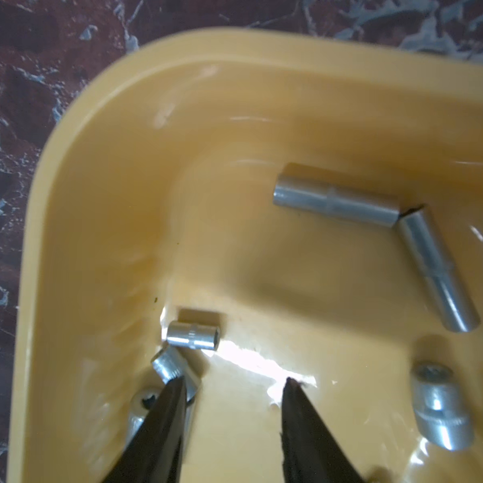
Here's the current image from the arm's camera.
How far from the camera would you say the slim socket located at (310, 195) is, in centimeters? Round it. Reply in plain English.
The distance from the camera to the slim socket located at (310, 195) is 10 cm.
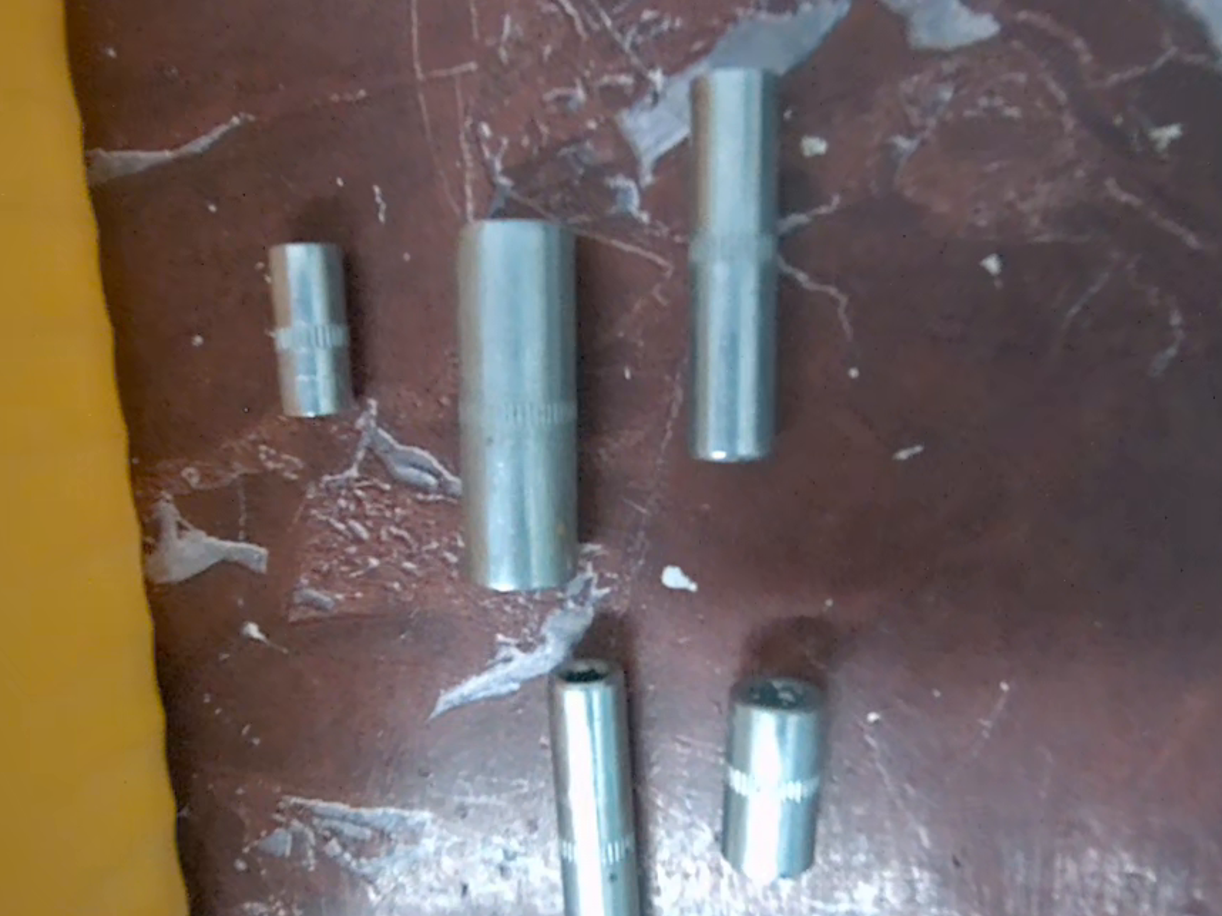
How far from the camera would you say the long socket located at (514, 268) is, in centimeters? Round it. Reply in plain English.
The distance from the camera to the long socket located at (514, 268) is 13 cm.
